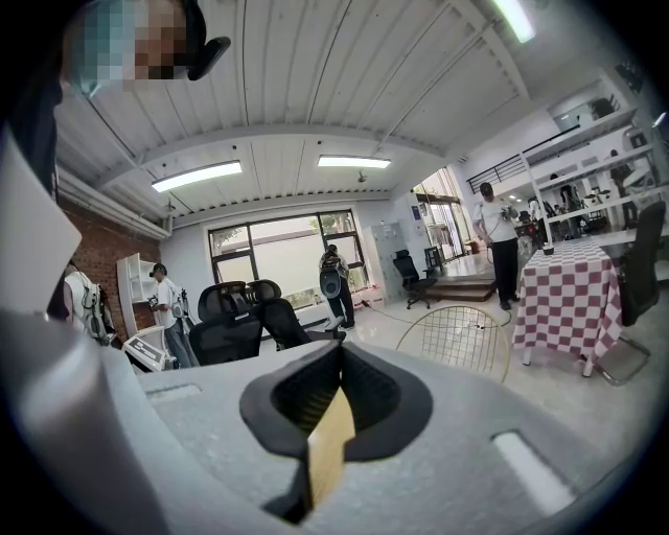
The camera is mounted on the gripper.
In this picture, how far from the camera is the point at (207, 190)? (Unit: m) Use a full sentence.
Looking through the camera, the point at (207, 190) is about 2.24 m away.
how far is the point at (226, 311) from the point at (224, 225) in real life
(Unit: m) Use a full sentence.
The distance of the point at (224, 225) from the point at (226, 311) is about 3.26 m.
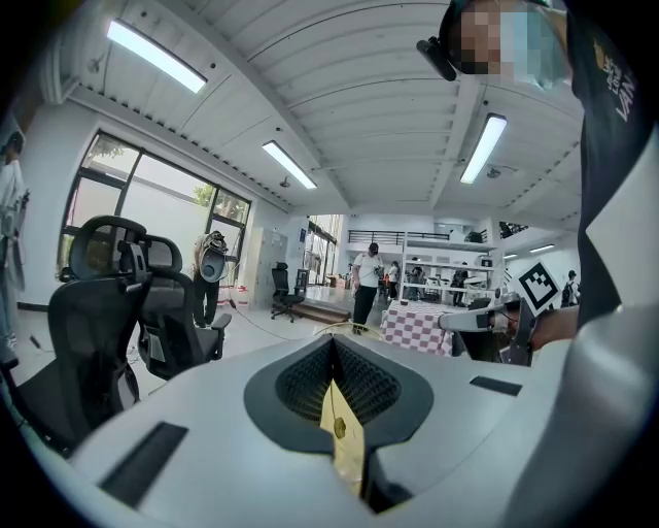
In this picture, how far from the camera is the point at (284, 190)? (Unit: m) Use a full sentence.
Looking through the camera, the point at (284, 190) is about 3.74 m away.
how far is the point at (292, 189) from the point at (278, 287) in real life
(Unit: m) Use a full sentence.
The distance of the point at (278, 287) from the point at (292, 189) is about 2.42 m.
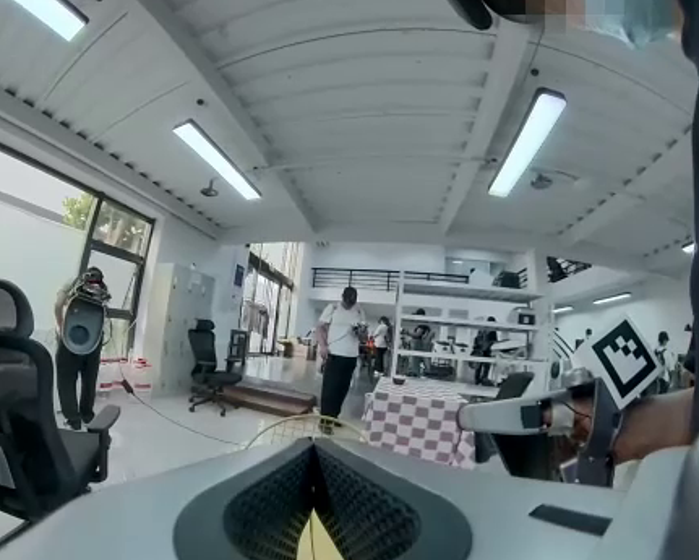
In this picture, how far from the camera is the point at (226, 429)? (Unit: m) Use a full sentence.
Looking through the camera, the point at (226, 429) is about 2.10 m away.
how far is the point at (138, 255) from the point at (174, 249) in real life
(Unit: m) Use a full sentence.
The distance of the point at (174, 249) from the point at (138, 255) is about 0.58 m.
